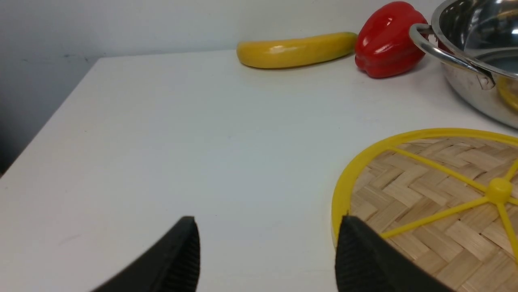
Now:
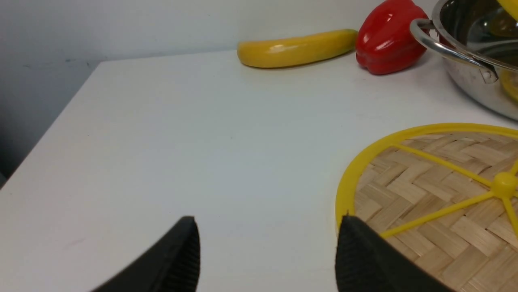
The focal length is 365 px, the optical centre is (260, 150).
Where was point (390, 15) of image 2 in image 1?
[390, 19]
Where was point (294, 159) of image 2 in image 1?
[291, 160]
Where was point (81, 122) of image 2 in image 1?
[79, 118]
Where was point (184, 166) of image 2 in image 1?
[182, 165]
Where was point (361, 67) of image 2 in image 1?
[359, 70]
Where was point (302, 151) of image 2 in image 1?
[300, 153]
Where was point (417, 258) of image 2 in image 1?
[412, 260]
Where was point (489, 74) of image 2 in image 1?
[486, 81]
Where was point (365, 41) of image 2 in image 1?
[364, 44]
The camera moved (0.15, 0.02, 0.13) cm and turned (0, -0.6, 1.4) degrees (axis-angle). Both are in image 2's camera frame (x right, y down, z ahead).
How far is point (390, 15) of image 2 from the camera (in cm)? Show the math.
In image 1: (390, 19)
Lens distortion: small
With the camera's turn undone = (390, 19) rotated by (0, 0.6, -1.4) degrees = (391, 15)
Parallax in x = 391 - 390 = 1 px, too small to triangulate
Depth: about 42.1 cm
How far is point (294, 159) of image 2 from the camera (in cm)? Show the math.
In image 1: (291, 160)
Lens distortion: small
With the camera's turn undone = (291, 160) rotated by (0, 0.6, -1.4) degrees = (295, 159)
Parallax in x = 295 - 294 = 1 px, too small to triangulate
Depth: about 34.7 cm
